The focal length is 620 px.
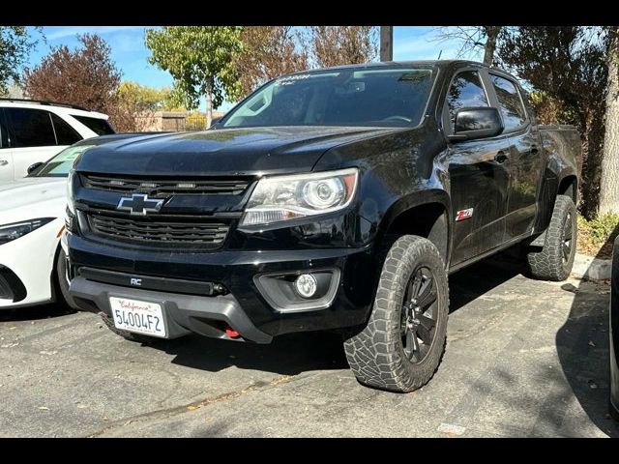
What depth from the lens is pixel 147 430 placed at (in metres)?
2.96

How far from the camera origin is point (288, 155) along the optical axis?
9.28 ft

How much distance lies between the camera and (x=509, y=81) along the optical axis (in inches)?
204

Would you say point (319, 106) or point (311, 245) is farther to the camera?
point (319, 106)

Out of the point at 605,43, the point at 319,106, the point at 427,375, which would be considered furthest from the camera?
the point at 605,43

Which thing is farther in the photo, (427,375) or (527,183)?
(527,183)

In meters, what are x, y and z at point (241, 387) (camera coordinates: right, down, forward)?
(-0.38, 0.87, 3.46)

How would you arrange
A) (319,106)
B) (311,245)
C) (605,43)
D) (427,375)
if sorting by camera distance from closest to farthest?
1. (311,245)
2. (427,375)
3. (319,106)
4. (605,43)

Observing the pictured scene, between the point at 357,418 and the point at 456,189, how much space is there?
4.78ft

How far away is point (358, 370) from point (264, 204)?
1.01m

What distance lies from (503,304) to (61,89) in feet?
51.5

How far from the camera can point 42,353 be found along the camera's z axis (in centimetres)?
408

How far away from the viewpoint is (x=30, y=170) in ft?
21.2

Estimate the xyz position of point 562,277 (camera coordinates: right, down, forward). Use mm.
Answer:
(2319, 421, 5668)

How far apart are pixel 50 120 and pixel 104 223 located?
5977 millimetres

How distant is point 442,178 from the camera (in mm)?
3463

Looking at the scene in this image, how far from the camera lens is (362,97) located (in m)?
4.02

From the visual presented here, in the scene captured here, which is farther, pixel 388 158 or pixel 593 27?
pixel 593 27

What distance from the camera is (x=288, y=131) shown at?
3488mm

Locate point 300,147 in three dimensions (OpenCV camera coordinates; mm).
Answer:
(-43, -399, 2916)

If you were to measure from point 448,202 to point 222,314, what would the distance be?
150 centimetres

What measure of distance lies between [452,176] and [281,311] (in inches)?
55.7

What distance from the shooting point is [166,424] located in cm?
301
